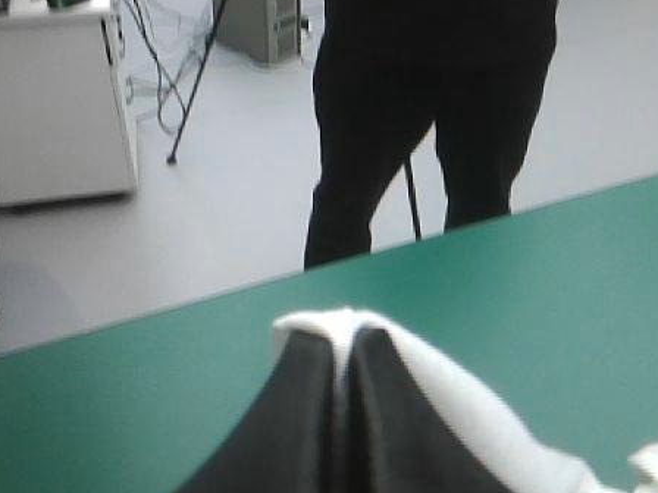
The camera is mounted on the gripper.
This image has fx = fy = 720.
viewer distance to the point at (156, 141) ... 95in
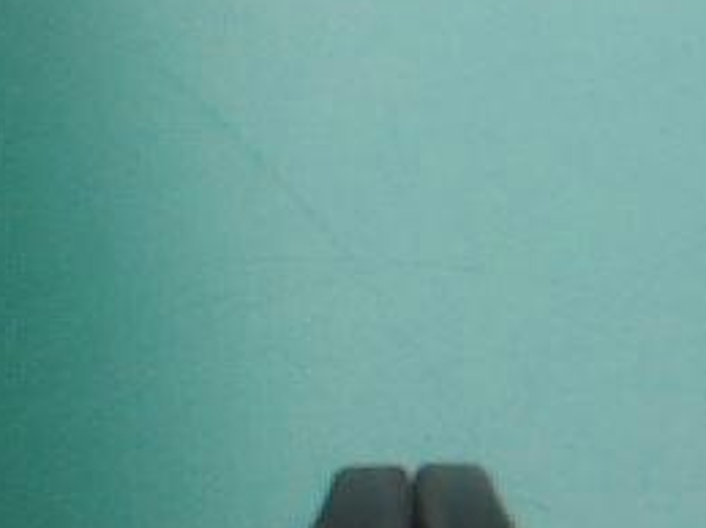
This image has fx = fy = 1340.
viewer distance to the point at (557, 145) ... 21in
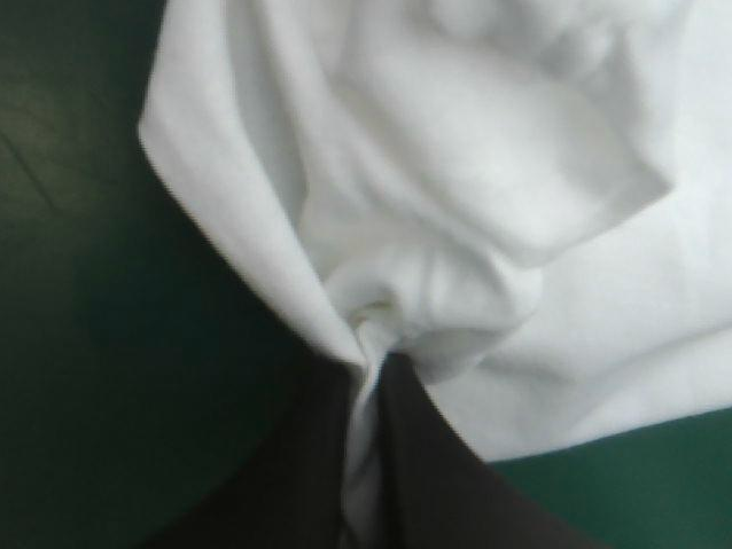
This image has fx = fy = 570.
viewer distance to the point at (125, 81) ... 4in
